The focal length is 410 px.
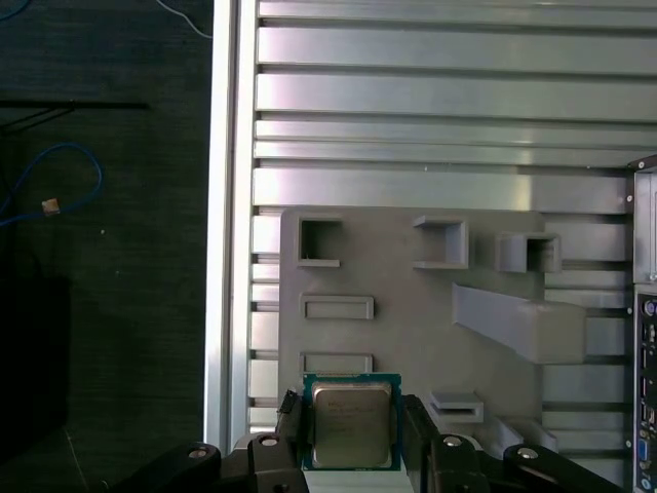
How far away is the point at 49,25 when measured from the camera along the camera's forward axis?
3.927ft

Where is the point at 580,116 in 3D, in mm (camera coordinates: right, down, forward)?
(214, -115, 341)

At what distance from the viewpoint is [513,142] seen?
34.1cm

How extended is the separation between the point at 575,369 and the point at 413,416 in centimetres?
27.9

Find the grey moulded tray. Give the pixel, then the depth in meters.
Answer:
(412,308), 0.332 meters

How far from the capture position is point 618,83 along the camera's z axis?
1.122ft

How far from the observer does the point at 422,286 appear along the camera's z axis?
33.2 centimetres

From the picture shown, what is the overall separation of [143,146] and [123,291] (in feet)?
1.411

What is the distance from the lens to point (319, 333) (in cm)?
33.0

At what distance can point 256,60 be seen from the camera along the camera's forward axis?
0.342m

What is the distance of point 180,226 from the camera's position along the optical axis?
1190mm

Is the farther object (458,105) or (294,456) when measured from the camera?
(458,105)

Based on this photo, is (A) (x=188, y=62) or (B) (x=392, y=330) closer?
(B) (x=392, y=330)

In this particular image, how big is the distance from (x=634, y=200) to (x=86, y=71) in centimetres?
139.3

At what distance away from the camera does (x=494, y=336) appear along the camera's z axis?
0.257 metres

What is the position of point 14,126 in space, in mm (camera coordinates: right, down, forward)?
(-873, -347, 1116)

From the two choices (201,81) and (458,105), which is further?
(201,81)

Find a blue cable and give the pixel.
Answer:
[100,179]

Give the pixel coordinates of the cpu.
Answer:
[350, 422]

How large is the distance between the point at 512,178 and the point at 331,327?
19.7 centimetres
